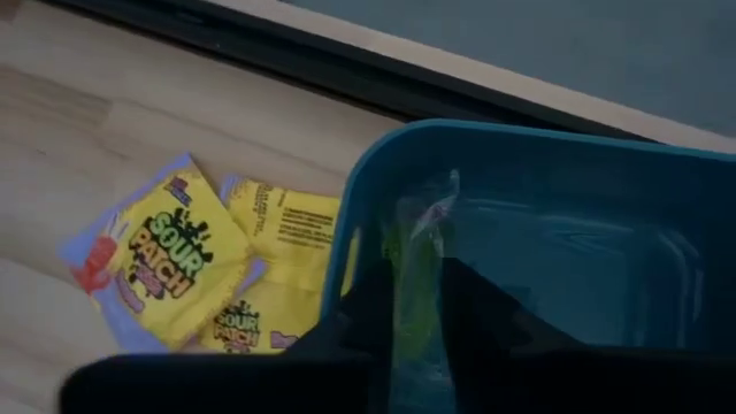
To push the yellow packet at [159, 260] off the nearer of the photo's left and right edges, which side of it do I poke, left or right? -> Right.
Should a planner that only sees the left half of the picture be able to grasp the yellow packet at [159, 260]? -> Yes.
